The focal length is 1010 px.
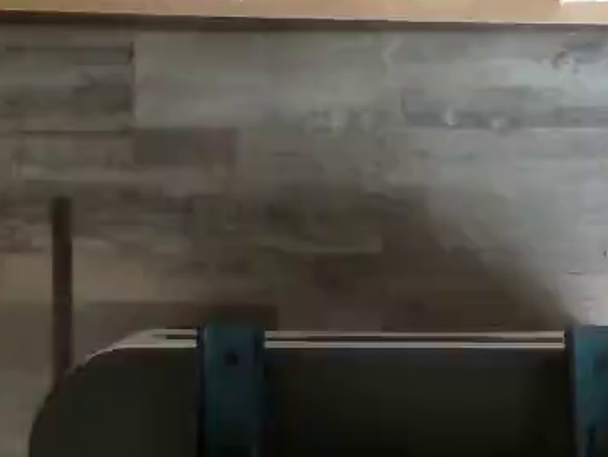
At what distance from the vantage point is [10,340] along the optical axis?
1028 mm

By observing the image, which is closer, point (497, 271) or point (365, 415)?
point (365, 415)

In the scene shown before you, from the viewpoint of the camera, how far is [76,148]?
1.018 m

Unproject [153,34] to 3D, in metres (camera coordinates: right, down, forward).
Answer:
(-0.150, -0.194, 1.013)

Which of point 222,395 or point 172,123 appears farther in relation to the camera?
point 172,123

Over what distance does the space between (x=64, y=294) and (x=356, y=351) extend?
44.2 centimetres

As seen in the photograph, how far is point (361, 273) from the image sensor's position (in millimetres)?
1000

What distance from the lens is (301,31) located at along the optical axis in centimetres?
100.4

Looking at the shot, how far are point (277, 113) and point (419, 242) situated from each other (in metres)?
0.190

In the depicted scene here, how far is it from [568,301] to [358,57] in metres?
0.317

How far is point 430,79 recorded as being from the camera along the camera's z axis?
0.993 m

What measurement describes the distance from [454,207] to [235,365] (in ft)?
1.328

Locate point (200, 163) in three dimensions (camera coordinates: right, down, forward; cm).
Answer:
(-10.3, -6.4, 101.0)

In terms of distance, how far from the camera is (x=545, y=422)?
0.660m

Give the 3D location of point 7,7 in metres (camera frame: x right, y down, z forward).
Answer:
(-0.274, -0.204, 0.945)

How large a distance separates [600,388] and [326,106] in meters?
0.459

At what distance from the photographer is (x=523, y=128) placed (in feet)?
3.235

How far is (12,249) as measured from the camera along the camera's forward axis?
3.360 ft

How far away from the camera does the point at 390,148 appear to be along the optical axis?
0.997 meters

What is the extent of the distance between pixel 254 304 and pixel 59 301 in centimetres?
19.4

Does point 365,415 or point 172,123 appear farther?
point 172,123
